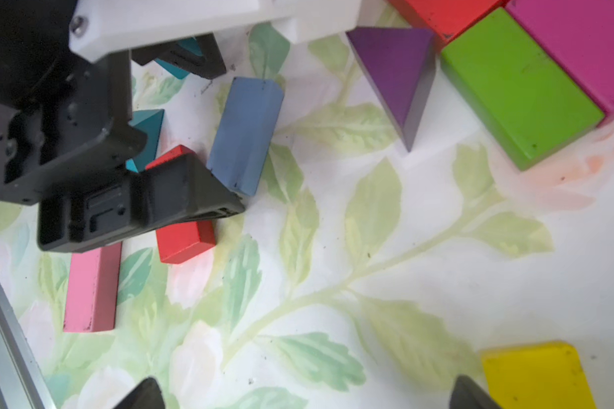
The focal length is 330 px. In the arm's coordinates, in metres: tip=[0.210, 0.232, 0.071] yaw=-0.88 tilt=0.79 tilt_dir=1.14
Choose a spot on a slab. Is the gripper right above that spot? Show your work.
Slab: pixel (606, 45)
Spot straight below the gripper: (362, 353)
Offset right in the picture ≈ 0.100 m
Offset up in the picture ≈ 0.109 m
Picture right, in the arm's axes = (cos(yaw), sin(yaw)) = (cos(-0.88), sin(-0.88)) = (0.637, -0.771)
Picture up, in the arm's axes = (-sin(yaw), cos(yaw)) = (0.771, 0.637)
Move = offset right × picture right + offset up × picture up = 0.100 × (0.637, -0.771) + 0.109 × (0.771, 0.637) = (0.148, -0.008) m
New position = tip + move = (0.210, 0.232) + (0.148, -0.008) = (0.358, 0.224) m
Distance to move = √(0.148² + (-0.008)²) = 0.148 m
Lined up (within 0.02 m)? 0.148 ≥ 0.02, so no
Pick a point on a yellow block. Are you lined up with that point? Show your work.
Yellow block: pixel (533, 376)
Spot straight below the gripper: (362, 353)
Offset right in the picture ≈ 0.064 m
Offset up in the picture ≈ -0.001 m
Picture right, in the arm's axes = (cos(yaw), sin(yaw)) = (cos(-0.88), sin(-0.88)) = (0.637, -0.771)
Picture up, in the arm's axes = (-sin(yaw), cos(yaw)) = (0.771, 0.637)
Move = offset right × picture right + offset up × picture up = 0.064 × (0.637, -0.771) + (-0.001) × (0.771, 0.637) = (0.040, -0.050) m
New position = tip + move = (0.210, 0.232) + (0.040, -0.050) = (0.250, 0.182) m
Distance to move = √(0.040² + (-0.050)²) = 0.064 m
Lined up (within 0.02 m)? 0.064 ≥ 0.02, so no
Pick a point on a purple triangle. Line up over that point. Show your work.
Purple triangle: pixel (394, 52)
Spot straight below the gripper: (362, 353)
Offset right in the picture ≈ 0.026 m
Offset up in the picture ≈ 0.118 m
Picture right, in the arm's axes = (cos(yaw), sin(yaw)) = (cos(-0.88), sin(-0.88)) = (0.637, -0.771)
Picture up, in the arm's axes = (-sin(yaw), cos(yaw)) = (0.771, 0.637)
Move = offset right × picture right + offset up × picture up = 0.026 × (0.637, -0.771) + 0.118 × (0.771, 0.637) = (0.108, 0.055) m
New position = tip + move = (0.210, 0.232) + (0.108, 0.055) = (0.318, 0.287) m
Distance to move = √(0.108² + 0.055²) = 0.121 m
Lined up to begin with (within 0.02 m)? 0.121 ≥ 0.02, so no
